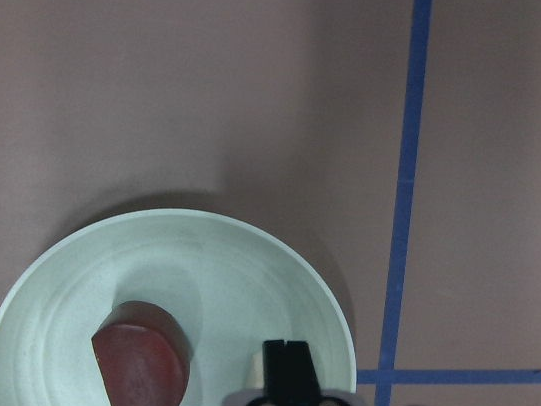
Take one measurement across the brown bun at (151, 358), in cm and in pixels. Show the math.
True span ≈ 4.4 cm
Edges: (102, 375), (187, 347)
Span in the image = √((187 - 102)² + (375 - 347)²) = 89 px
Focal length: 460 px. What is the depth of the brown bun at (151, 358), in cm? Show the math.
Depth = focal length × true span / span in the image = 460 × 4.4 / 89 = 22.7 cm
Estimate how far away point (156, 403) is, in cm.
23.5
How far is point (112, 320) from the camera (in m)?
0.236
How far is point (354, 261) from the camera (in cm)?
27.0
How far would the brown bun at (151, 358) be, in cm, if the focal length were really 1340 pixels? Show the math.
Depth = focal length × true span / span in the image = 1340 × 4.4 / 89 = 66.2 cm
